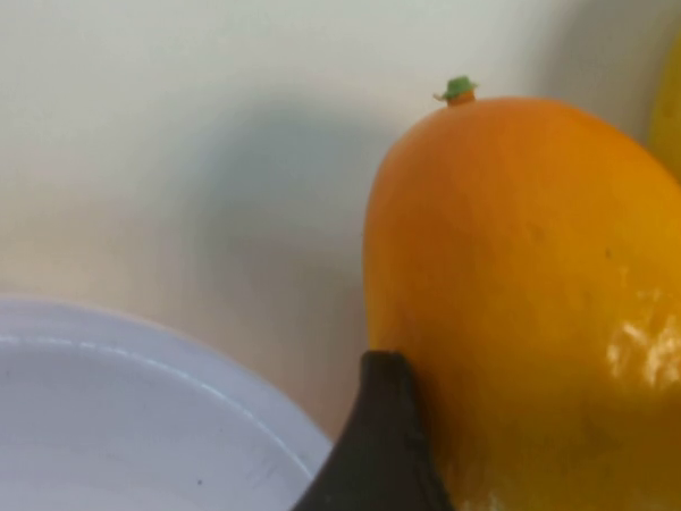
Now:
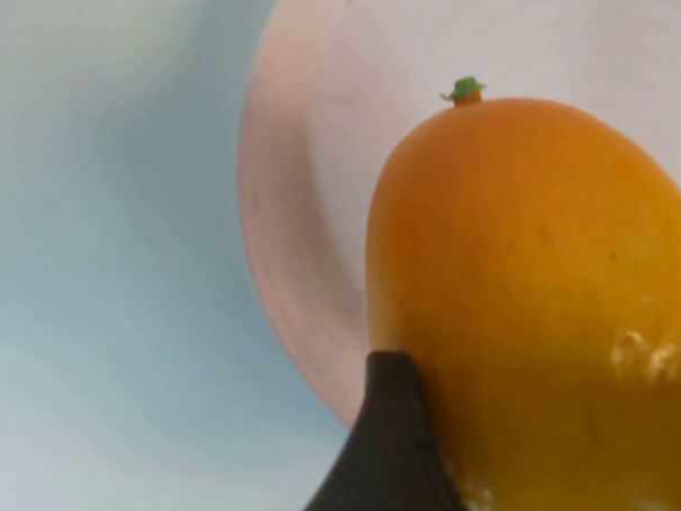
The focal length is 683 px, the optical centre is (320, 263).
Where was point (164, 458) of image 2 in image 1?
out of view
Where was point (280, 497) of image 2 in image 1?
out of view
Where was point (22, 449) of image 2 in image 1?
out of view
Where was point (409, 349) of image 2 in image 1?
on the gripper
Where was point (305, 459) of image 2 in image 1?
out of view
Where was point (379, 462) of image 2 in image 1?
on the gripper
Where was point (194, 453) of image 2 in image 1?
out of view
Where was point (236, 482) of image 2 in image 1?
out of view
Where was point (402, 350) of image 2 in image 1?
on the gripper
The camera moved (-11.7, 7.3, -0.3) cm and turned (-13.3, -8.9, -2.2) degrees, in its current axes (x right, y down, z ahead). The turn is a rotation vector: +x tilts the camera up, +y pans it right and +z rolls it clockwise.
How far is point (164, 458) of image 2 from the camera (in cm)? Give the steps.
In image 1: out of view, so can't triangulate
Depth ≈ 23.5 cm
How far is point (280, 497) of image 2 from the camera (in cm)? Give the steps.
In image 1: out of view, so can't triangulate
Depth ≈ 23.4 cm
